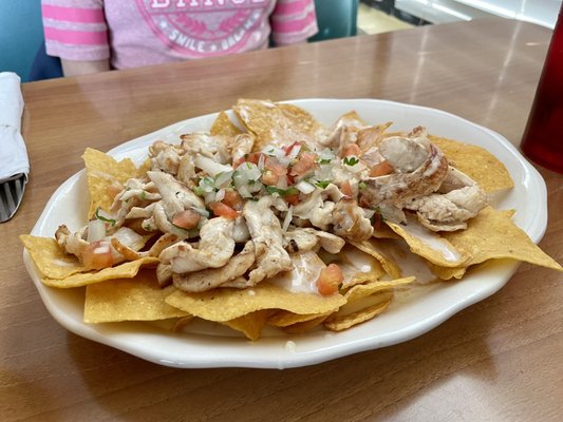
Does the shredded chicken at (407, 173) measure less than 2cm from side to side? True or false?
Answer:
False
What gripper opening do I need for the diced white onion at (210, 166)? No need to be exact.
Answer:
Approximately 1cm
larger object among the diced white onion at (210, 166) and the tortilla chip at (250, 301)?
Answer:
The tortilla chip
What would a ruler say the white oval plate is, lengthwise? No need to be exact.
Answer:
Approximately 29cm
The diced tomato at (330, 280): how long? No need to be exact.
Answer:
Approximately 2cm
